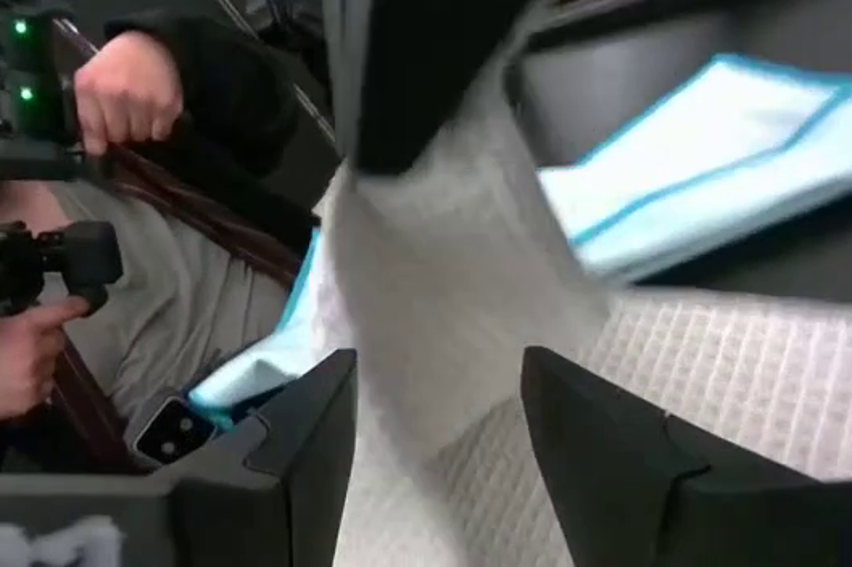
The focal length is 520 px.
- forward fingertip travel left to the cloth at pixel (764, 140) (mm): 166
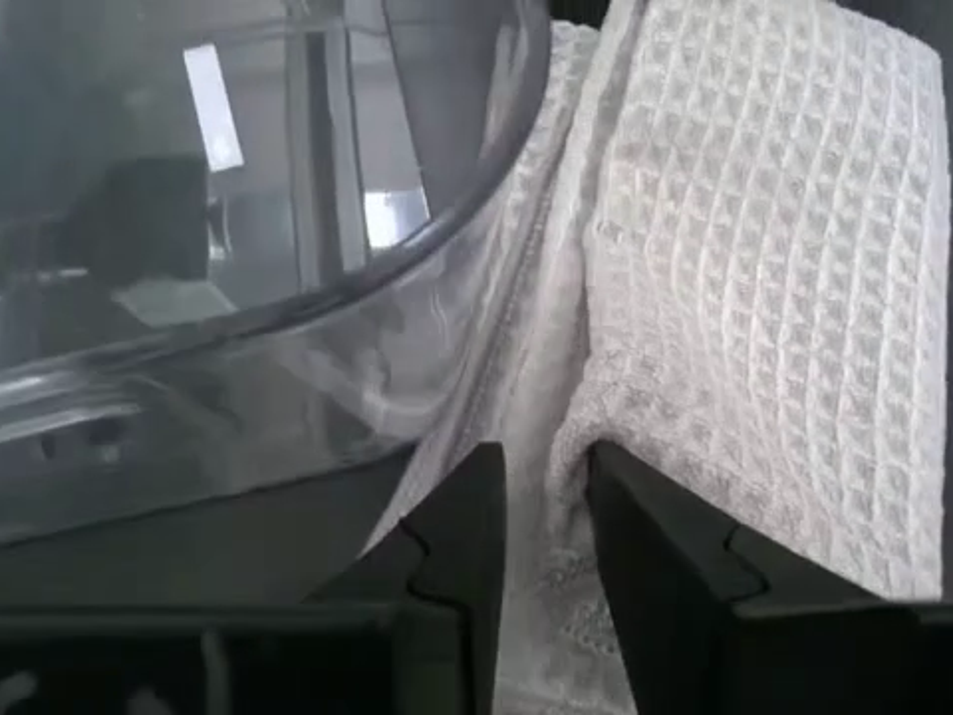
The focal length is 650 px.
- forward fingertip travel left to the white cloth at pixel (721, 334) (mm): 34
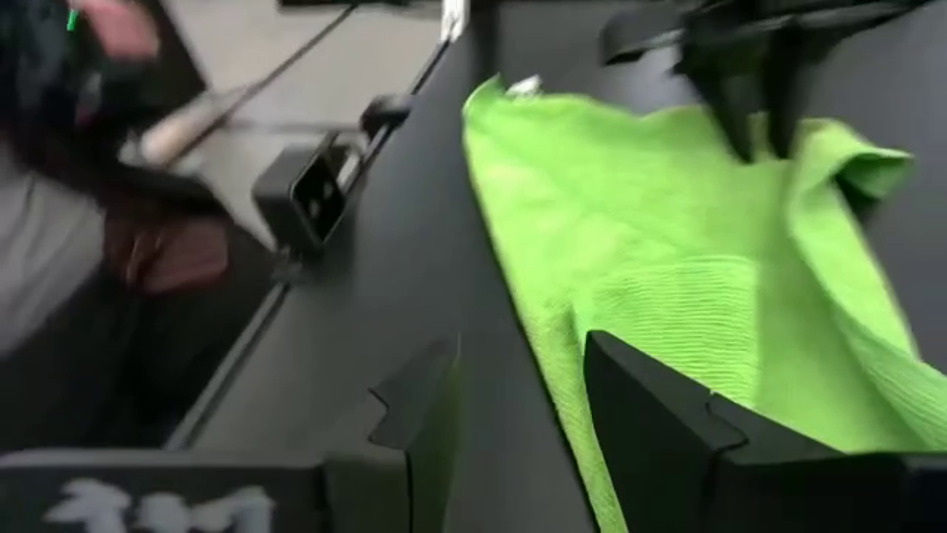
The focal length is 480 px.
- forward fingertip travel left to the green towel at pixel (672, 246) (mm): 148
